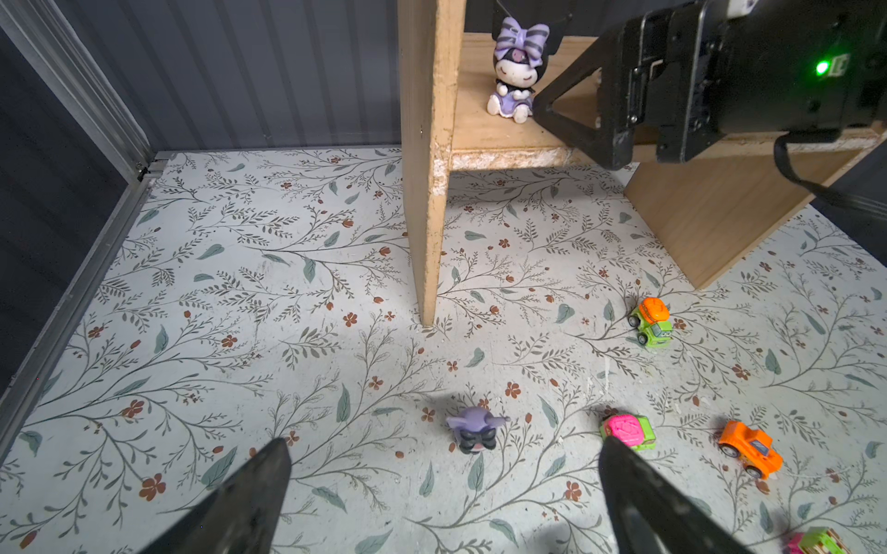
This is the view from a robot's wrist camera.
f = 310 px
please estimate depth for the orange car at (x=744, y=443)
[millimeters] 299 mm
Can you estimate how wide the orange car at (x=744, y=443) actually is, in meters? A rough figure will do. 0.03 m
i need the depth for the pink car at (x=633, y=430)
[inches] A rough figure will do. 11 in
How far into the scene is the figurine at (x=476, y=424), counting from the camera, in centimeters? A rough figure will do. 26 cm
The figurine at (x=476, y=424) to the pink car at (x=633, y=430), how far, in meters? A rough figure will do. 0.15 m
